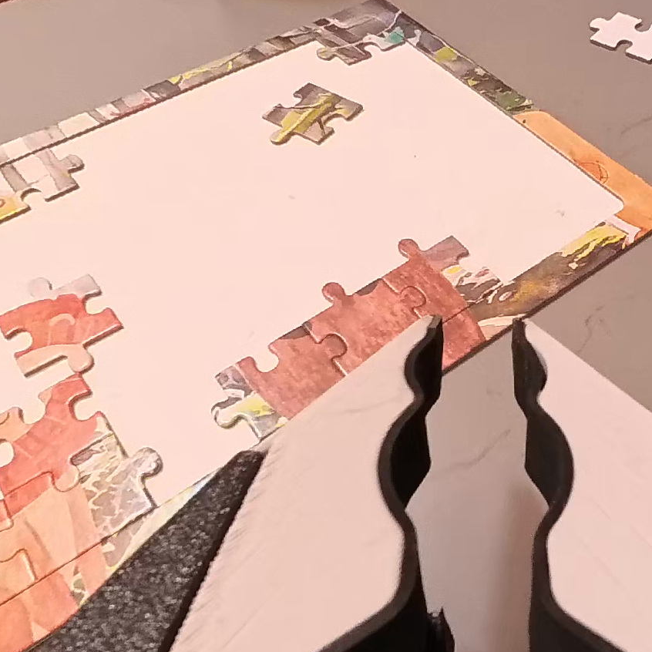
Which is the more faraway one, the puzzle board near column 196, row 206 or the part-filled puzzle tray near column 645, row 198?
the puzzle board

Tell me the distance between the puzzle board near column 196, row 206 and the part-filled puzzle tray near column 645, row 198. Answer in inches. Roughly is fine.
7 inches

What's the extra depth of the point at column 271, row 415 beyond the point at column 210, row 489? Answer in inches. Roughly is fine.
5 inches

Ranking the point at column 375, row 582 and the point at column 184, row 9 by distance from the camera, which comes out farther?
the point at column 184, row 9

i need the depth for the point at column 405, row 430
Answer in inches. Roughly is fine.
4 inches

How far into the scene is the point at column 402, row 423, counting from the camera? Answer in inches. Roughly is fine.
4 inches

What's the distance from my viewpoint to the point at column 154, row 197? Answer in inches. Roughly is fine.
11 inches

